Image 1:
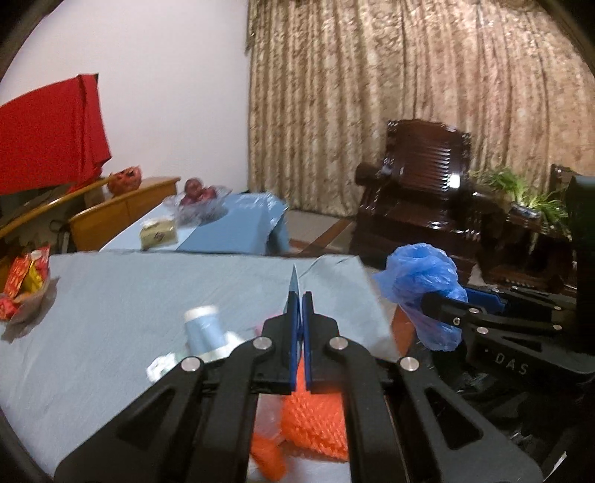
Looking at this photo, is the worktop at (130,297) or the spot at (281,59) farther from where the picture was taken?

the spot at (281,59)

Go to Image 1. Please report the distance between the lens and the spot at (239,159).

about 2.38 m

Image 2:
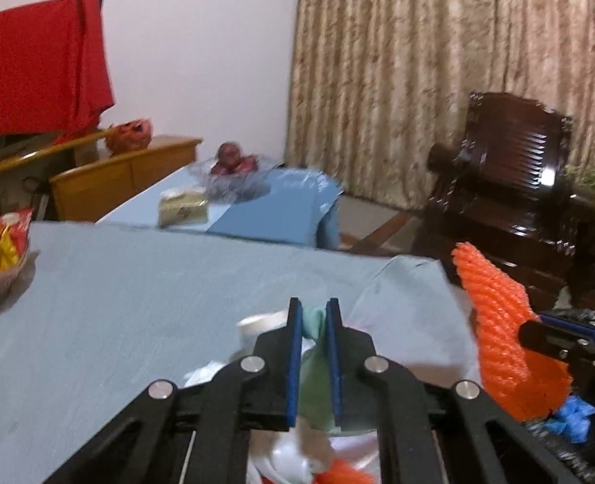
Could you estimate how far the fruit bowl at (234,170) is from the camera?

about 0.80 m

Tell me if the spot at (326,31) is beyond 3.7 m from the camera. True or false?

false

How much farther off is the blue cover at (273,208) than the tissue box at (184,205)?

about 0.13 m

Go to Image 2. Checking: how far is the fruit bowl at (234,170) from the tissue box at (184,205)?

about 0.21 m

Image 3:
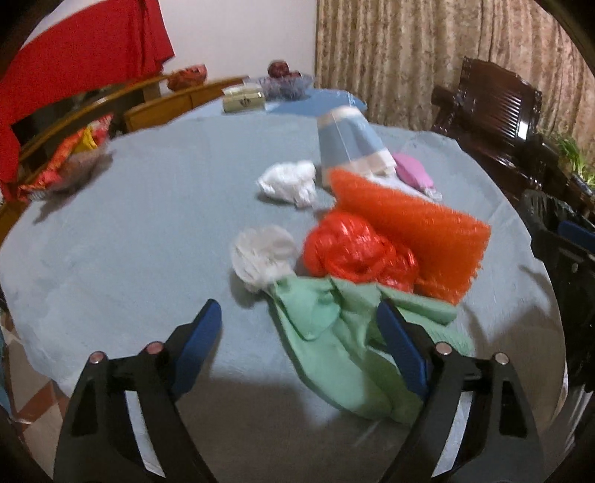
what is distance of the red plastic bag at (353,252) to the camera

about 0.14 m

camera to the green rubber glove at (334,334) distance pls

about 0.12 m

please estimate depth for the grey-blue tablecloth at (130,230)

about 0.21 m

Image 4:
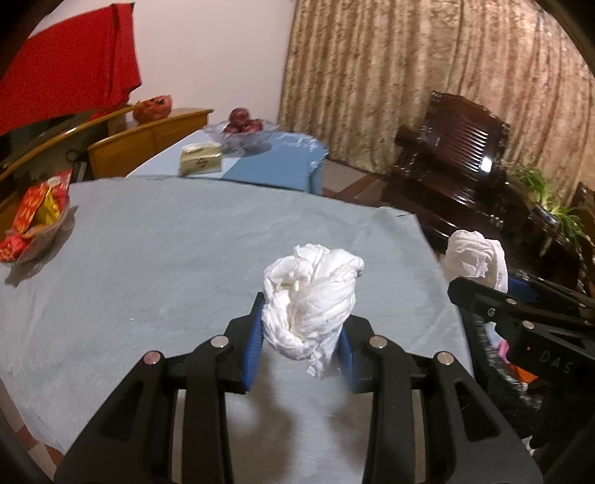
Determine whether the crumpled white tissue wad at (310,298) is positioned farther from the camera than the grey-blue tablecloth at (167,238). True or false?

false

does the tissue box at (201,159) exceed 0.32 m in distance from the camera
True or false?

true

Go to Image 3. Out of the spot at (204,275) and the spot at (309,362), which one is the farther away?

the spot at (204,275)

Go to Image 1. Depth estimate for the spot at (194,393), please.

about 0.05 m

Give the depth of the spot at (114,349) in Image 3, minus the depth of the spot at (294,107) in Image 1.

-1.92 m

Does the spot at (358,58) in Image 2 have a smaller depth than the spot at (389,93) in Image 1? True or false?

false

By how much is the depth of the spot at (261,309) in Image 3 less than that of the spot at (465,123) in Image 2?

1.50 m

